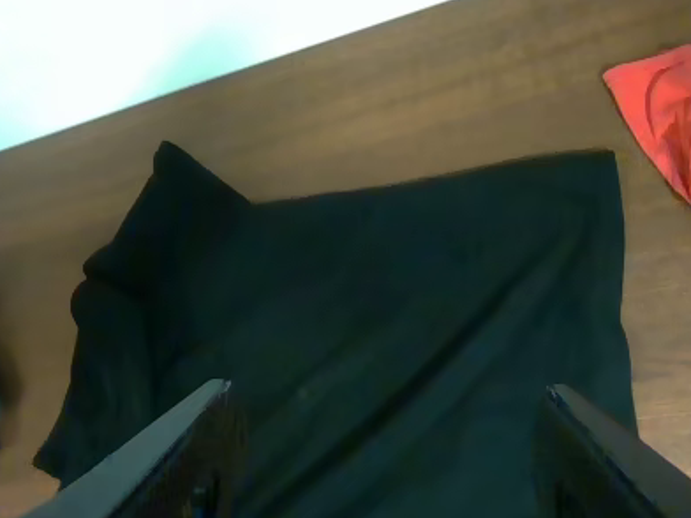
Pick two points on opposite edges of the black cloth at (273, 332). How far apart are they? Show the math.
Real size: about 51.8 cm
Endpoints: (80, 329), (623, 338)
Size in the image = sqrt((623 - 80)^2 + (338 - 329)^2) = 543 px
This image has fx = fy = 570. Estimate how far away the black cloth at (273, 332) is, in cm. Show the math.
Distance = focal length * real size / size in the image = 570 * 51.8 / 543 = 54.4 cm
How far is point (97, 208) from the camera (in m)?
0.685
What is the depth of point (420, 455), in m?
0.469
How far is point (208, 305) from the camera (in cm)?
58.2
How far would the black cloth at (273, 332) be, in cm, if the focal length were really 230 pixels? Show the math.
Distance = focal length * real size / size in the image = 230 * 51.8 / 543 = 21.9 cm
